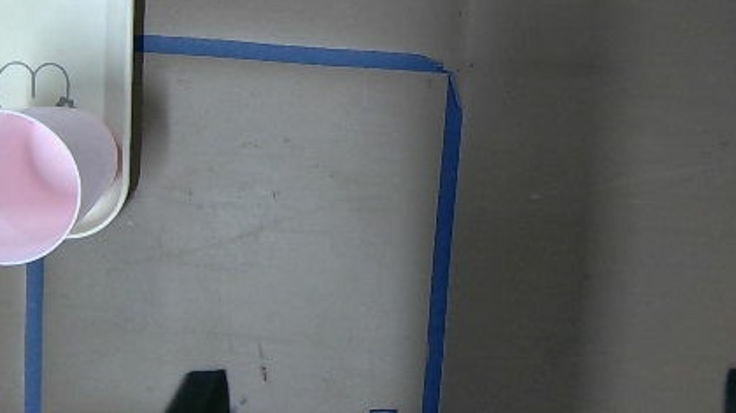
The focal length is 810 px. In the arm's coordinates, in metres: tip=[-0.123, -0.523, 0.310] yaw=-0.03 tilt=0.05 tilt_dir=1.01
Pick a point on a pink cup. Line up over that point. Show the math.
Pink cup: at (6, 184)
Where the gripper would land: (434, 154)
Offset right in the picture: about -0.235 m
Offset up in the picture: about -0.007 m
Picture right, in the arm's axes = (cos(yaw), sin(yaw)) = (cos(-0.03), sin(-0.03)) = (1.000, -0.030)
Picture up, in the arm's axes = (-sin(yaw), cos(yaw)) = (0.030, 1.000)
Move = offset right * picture right + offset up * picture up = -0.235 * (1.000, -0.030) + (-0.007) * (0.030, 1.000) = (-0.235, 0.000) m
Target = tip + move = (-0.123, -0.523) + (-0.235, 0.000) = (-0.358, -0.523) m
Distance to move = sqrt((-0.235)^2 + 0.000^2) = 0.235 m
Lined up before the move (within 0.02 m)? 0.235 >= 0.02, so no
